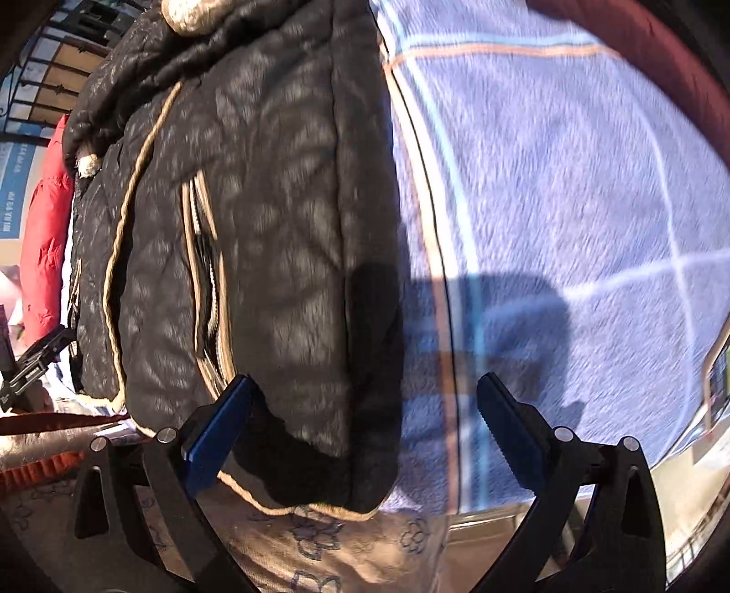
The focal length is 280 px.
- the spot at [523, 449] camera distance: 0.064m
